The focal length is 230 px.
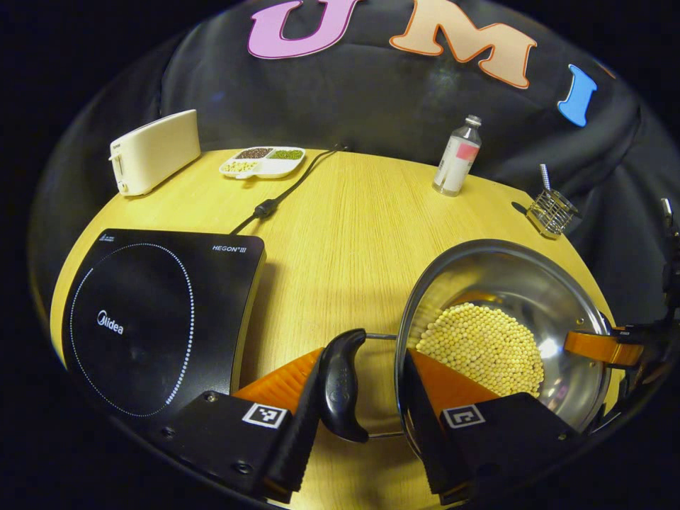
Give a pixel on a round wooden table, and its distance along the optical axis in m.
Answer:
(352,234), 0.275 m

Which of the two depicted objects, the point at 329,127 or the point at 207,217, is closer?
the point at 207,217

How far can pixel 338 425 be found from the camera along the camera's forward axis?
0.249 feet

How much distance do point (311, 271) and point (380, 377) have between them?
0.435 ft

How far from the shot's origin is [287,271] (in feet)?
0.742

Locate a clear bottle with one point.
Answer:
(458, 156)

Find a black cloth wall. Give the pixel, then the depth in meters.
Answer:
(367, 98), 0.390 meters

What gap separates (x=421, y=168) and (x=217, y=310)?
496mm

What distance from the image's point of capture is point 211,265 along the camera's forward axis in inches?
6.19

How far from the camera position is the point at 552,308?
161 millimetres

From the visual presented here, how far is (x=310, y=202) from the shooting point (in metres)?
0.320

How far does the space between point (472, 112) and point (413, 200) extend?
32.0 centimetres

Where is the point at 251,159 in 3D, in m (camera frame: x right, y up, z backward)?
(-0.180, 0.212, -0.390)

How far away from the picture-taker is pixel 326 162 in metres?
0.432

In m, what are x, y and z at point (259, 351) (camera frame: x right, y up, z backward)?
(-0.069, -0.089, -0.163)

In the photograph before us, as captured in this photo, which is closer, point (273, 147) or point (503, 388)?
point (503, 388)

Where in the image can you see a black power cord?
(282, 194)

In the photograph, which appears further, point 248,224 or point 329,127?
point 329,127

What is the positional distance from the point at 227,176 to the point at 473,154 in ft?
1.453

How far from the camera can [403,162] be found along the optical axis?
1.533 ft

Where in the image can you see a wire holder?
(552, 211)

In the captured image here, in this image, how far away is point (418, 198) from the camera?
356 mm

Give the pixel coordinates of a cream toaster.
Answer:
(154, 151)
